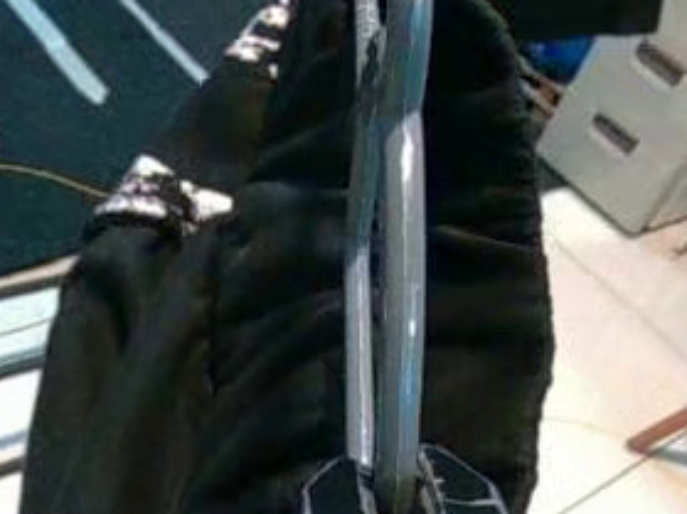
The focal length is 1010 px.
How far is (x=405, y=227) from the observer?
0.347ft

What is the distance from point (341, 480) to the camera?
0.095m

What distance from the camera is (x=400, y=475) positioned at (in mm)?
97

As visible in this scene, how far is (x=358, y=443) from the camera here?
4.29 inches

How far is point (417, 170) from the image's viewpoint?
10.9 cm
